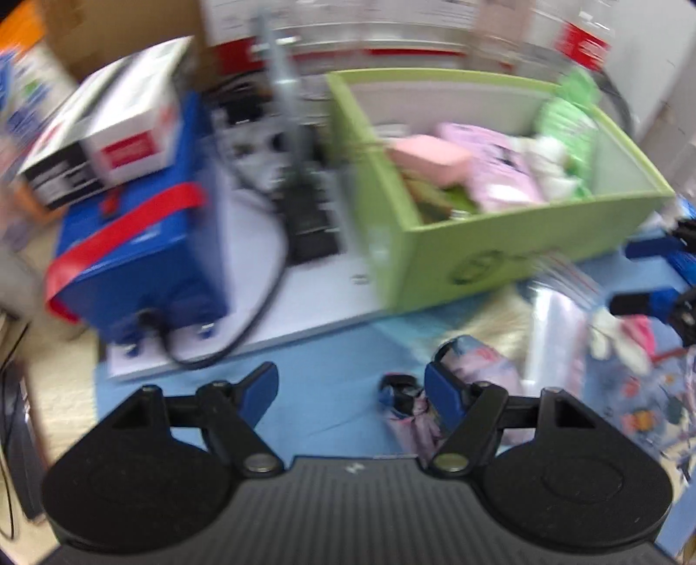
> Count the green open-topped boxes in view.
Just one.
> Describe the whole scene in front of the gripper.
A green open-topped box holding pink, white and green items sits on a blue surface, with several small packages lying in front of it. To the left, a blue box with a red strap stands on a white board with a small carton on top. Black gripper fingers with blue tips reach in from the bottom of the view.
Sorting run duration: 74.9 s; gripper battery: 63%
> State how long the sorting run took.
The sorting run took 74.9 s.
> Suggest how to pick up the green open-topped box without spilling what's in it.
Keep it level and lift gently.
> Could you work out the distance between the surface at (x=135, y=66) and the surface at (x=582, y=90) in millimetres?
Straight line: 406 mm.
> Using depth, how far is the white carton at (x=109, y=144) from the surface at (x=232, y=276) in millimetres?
~126 mm
